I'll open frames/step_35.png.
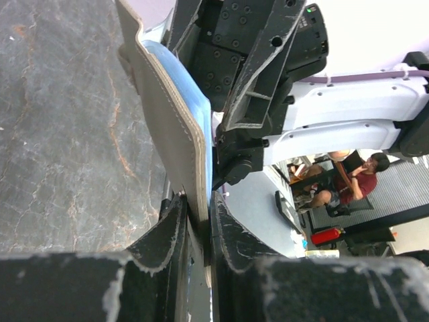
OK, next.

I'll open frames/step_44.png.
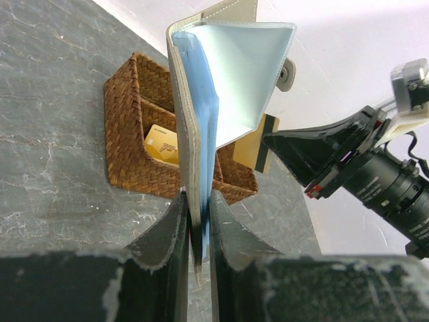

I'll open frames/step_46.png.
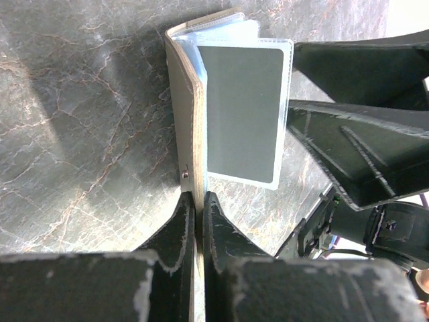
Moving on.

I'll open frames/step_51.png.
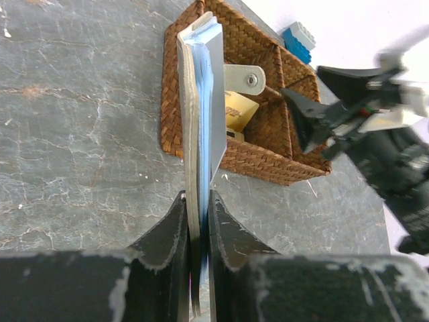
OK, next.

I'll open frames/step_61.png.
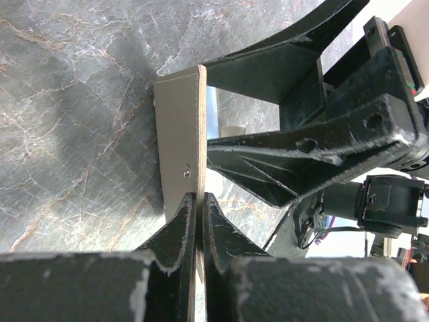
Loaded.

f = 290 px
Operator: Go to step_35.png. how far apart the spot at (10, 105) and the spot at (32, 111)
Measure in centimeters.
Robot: The spot at (32, 111) lies at a distance from the spot at (10, 105) of about 2.2 cm.
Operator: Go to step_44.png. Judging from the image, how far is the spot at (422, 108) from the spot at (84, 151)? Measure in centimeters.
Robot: The actual distance between the spot at (422, 108) and the spot at (84, 151) is close to 36.3 cm.
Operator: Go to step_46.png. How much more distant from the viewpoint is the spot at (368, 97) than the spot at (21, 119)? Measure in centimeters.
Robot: The difference in camera distance, the spot at (368, 97) minus the spot at (21, 119), is 9.0 cm.
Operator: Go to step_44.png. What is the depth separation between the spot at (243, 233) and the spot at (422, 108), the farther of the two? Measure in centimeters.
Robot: The range offset of the spot at (422, 108) beyond the spot at (243, 233) is 15.1 cm.
